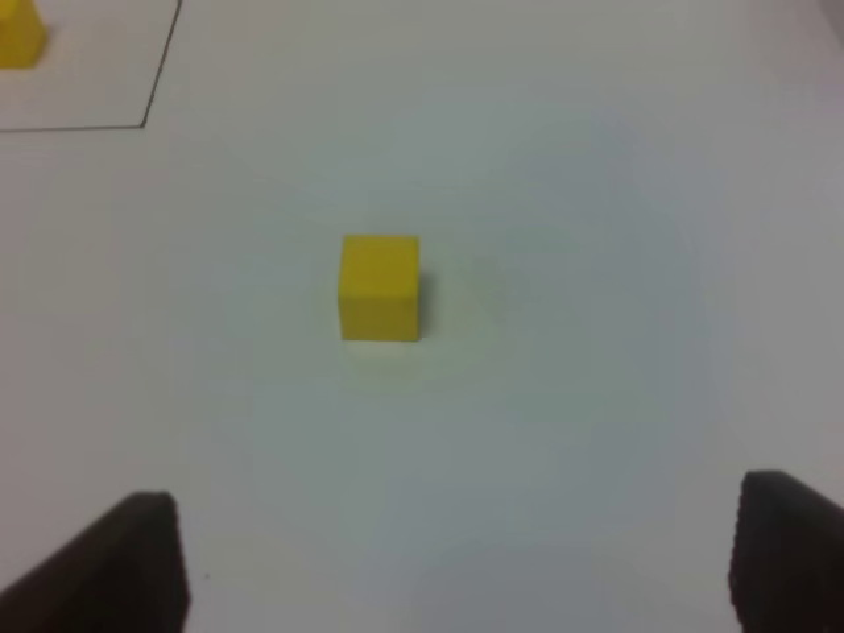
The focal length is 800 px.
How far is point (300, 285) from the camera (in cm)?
43.6
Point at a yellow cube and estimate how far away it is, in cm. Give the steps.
Location: (379, 264)
Edge pixels: (379, 235), (379, 339)
Apparent size = 339 - 235 = 104 px
Actual size: about 5.3 cm
Distance = focal length * actual size / apparent size = 800 * 5.3 / 104 = 40.8 cm
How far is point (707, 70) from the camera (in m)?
0.558
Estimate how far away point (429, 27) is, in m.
0.585
